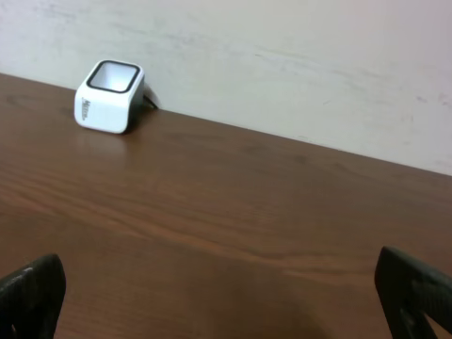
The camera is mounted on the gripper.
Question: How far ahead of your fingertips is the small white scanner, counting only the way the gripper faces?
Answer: 41.3 cm.

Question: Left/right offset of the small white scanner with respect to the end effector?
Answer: Left by 16.9 cm.

